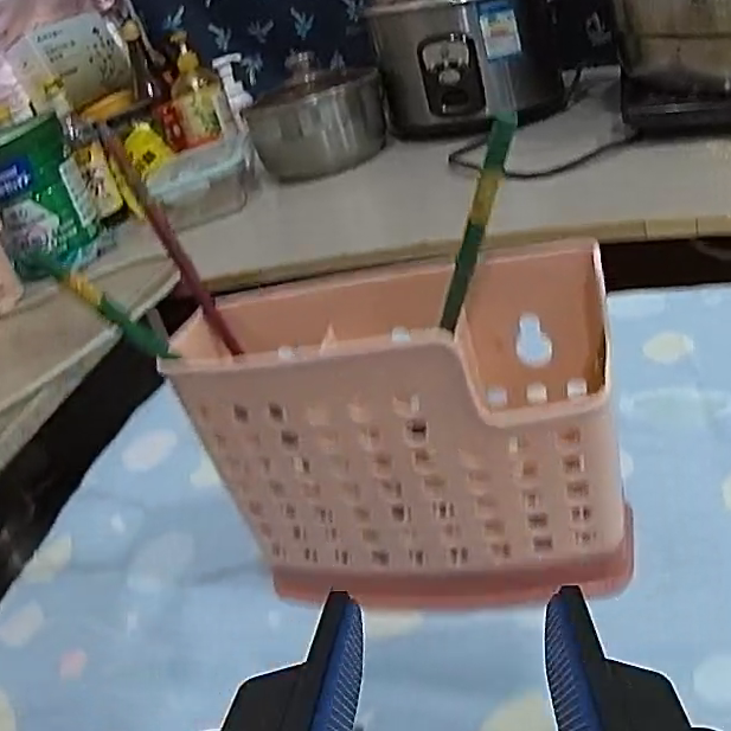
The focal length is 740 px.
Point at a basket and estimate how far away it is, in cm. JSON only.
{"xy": [412, 455], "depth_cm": 29.4}
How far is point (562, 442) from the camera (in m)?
0.28
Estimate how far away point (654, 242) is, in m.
0.60
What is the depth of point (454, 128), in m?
0.87
